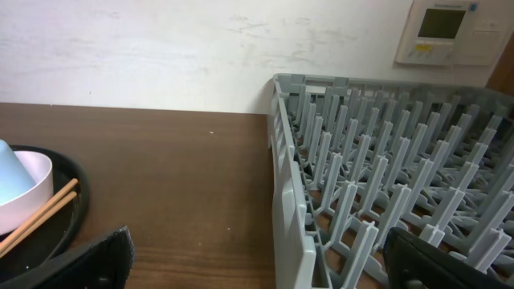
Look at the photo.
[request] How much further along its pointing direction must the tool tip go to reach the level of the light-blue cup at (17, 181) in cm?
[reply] 17.4 centimeters
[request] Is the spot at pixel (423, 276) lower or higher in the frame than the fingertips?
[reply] lower
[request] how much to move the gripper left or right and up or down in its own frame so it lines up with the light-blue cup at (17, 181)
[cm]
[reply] 27.0 centimeters left, then 8.9 centimeters down
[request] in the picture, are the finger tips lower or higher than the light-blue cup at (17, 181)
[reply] lower
